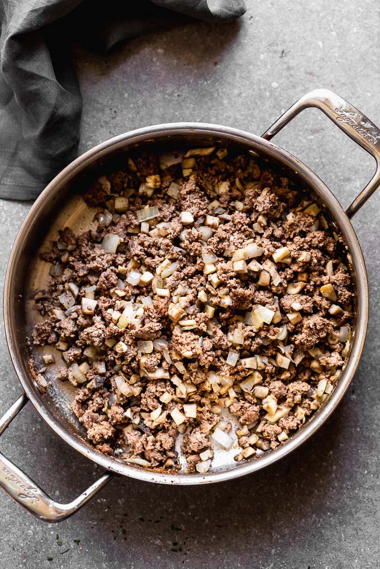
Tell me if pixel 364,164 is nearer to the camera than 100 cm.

yep

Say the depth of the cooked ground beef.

approximately 62.5 cm

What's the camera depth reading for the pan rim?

approximately 59.9 cm

